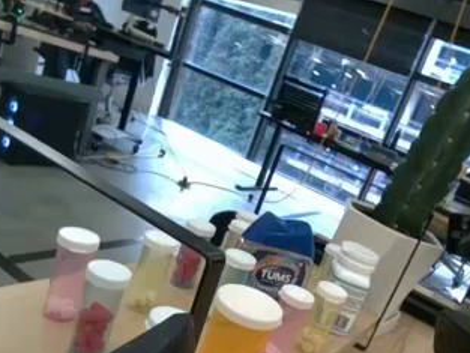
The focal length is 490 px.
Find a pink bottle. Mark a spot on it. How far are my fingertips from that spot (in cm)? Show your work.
Where the fingertips would meet: pixel (315, 334), depth ≈ 11.0 cm
Pink bottle: pixel (77, 242), depth ≈ 31.8 cm
Ahead = object depth - fingertip depth = 31.8 - 11.0 = 20.8 cm
Right of the fingertips ≈ -13.6 cm
Down from the fingertips ≈ -2.4 cm
Straight-line distance = sqrt(ahead^2 + right^2 + down^2) = sqrt(20.8^2 + (-13.6)^2 + (-2.4)^2) = 25.0 cm
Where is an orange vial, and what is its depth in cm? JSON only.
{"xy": [247, 313], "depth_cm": 30.0}
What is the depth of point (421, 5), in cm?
435.6
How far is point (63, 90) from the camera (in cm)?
333.1
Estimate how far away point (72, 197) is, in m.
3.059
